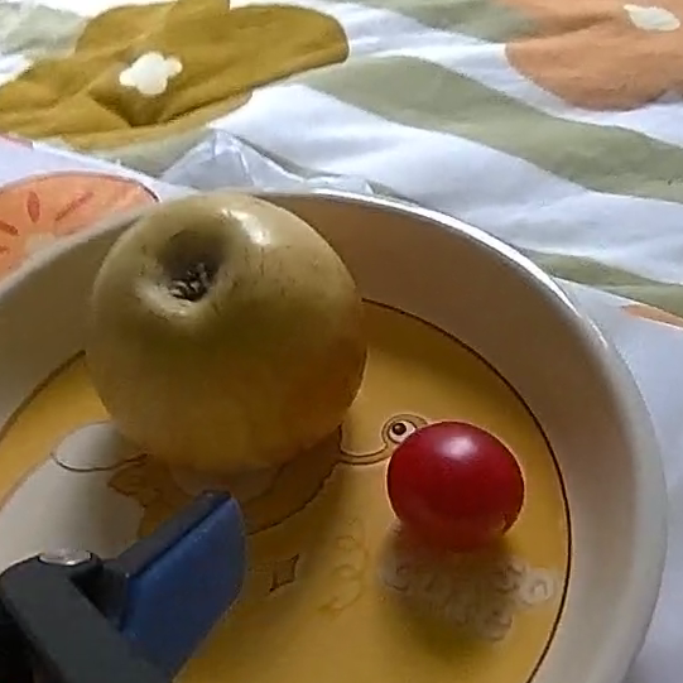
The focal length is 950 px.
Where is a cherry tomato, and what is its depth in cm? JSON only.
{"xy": [455, 484], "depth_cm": 21.5}
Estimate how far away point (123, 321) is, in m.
0.21
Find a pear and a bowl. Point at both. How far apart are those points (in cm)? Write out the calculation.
Pear: pixel (229, 330), depth ≈ 20.6 cm
Bowl: pixel (629, 418), depth ≈ 22.3 cm
Gap across the image ≈ 9.5 cm
Depth gap = 22.3 − 20.6 = 1.7 cm
Straight-line distance = √(gap across the image² + depth gap²) = √(9.5² + 1.7²) = 9.7 cm
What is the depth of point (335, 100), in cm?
65.8
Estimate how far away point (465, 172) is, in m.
0.61
